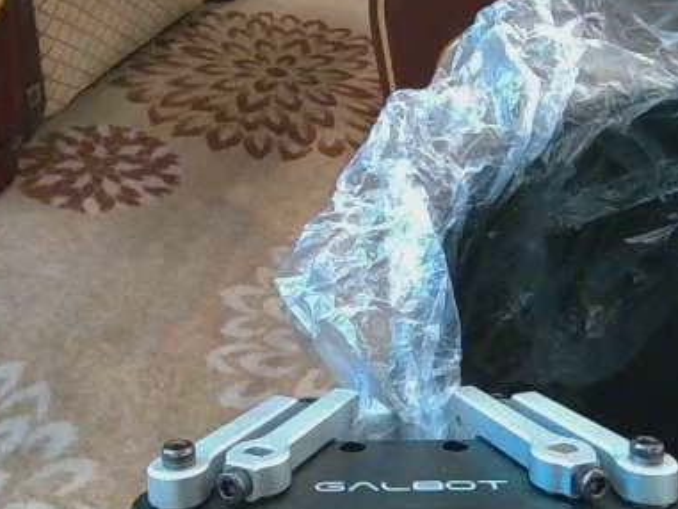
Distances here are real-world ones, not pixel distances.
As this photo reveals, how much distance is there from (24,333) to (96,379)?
0.328 ft

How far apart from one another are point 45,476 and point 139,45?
2.545 feet

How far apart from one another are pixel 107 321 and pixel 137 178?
10.81 inches

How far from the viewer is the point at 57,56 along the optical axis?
3.068 feet

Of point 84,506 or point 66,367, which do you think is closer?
point 84,506

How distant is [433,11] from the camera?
71.2 centimetres

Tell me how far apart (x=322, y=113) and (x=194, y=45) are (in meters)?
0.32

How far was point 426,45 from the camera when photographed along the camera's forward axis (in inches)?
29.03

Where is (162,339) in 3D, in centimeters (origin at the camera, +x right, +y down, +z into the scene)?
(-18.5, 9.0, 75.6)

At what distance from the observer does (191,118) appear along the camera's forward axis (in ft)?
3.66

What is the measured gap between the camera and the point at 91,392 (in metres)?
0.69

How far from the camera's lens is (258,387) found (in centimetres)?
72.4

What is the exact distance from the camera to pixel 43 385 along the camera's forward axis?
688 mm

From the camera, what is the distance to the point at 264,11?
4.946 ft

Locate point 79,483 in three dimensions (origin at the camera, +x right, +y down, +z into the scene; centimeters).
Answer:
(-22.2, 19.6, 61.6)

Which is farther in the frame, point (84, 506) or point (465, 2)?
point (465, 2)

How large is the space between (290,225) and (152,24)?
1.644 feet

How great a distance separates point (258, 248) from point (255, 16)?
30.19 inches

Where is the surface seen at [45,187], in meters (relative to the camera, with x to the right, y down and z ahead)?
(-0.382, -0.088, 0.922)

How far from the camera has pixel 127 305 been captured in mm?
785

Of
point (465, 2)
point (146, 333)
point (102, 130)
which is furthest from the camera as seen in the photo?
point (102, 130)

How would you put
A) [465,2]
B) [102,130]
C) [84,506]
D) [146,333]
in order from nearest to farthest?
[84,506]
[465,2]
[146,333]
[102,130]
